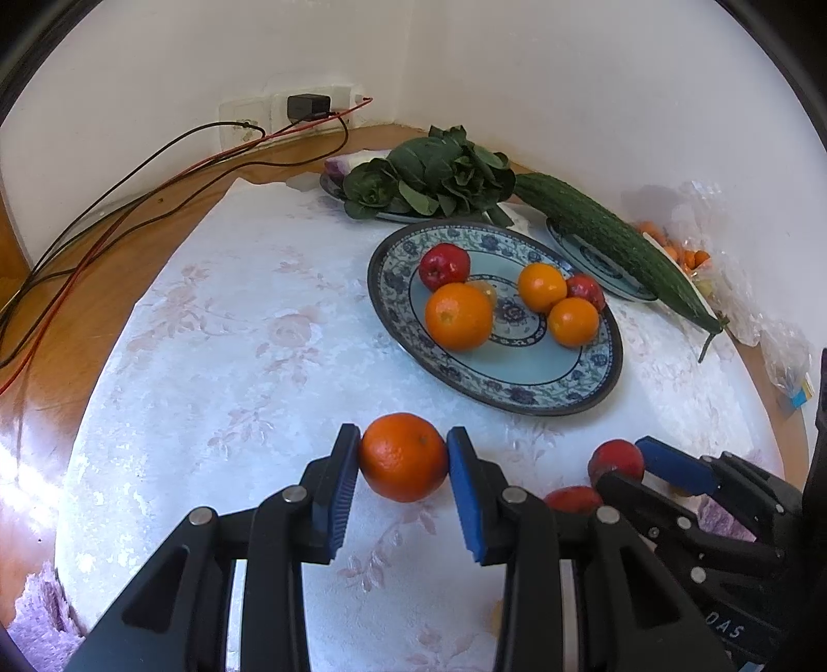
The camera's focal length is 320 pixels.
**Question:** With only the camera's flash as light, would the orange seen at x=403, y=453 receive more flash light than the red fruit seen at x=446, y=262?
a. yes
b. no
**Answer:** a. yes

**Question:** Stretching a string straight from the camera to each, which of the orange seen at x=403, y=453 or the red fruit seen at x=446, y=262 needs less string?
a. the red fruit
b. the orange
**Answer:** b. the orange

